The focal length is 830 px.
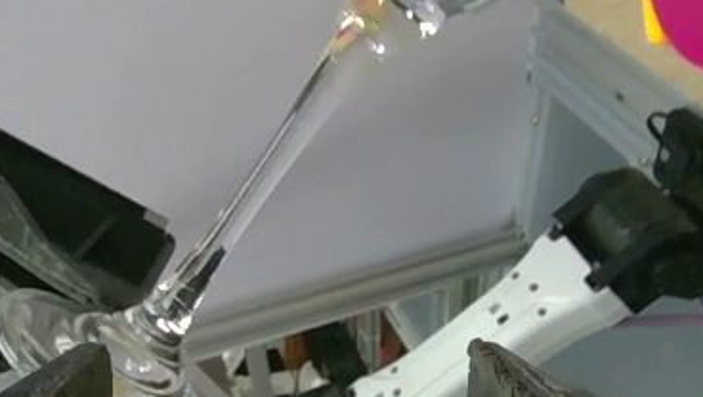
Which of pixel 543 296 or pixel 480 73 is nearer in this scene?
pixel 543 296

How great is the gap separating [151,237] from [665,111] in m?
0.508

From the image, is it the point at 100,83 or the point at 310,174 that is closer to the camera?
the point at 100,83

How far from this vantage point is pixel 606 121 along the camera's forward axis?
29.62 inches

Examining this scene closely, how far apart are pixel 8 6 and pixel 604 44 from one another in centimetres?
48.8

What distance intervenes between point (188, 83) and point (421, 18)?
1.735 feet

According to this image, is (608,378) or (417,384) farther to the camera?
(608,378)

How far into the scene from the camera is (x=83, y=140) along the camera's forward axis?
694mm

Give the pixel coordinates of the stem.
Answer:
(276, 167)

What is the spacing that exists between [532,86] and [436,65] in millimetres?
115

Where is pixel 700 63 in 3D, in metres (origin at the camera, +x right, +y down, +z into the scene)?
(0.159, -0.062, 0.393)

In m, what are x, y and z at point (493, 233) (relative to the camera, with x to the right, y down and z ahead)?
(0.162, 0.041, 0.971)

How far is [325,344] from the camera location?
1.845 m

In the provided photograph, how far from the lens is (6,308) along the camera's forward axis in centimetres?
23.0

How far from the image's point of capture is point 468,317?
1.884ft

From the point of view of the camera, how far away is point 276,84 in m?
0.740

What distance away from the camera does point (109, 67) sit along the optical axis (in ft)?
2.190

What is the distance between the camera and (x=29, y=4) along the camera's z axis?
0.612m
